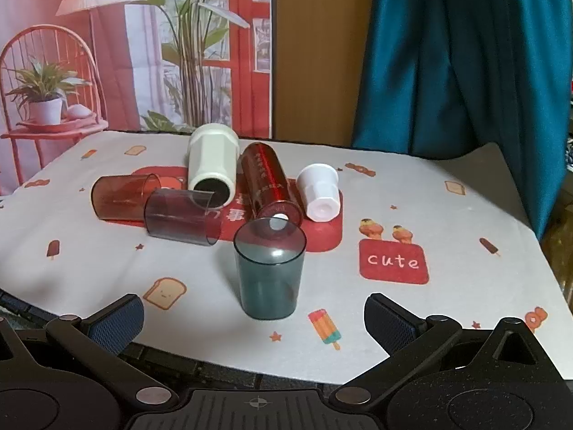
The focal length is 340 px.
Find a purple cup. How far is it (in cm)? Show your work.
Location: (183, 217)
Edges: (144, 210), (221, 221)
Span in the image = √((221 − 144)² + (221 − 210)²) = 78 px
Real span ≈ 10.6 cm
Depth = focal length × real span / span in the image = 340 × 10.6 / 78 = 46.2 cm
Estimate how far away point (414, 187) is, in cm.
55.7
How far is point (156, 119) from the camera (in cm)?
94.2
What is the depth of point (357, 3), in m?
0.550
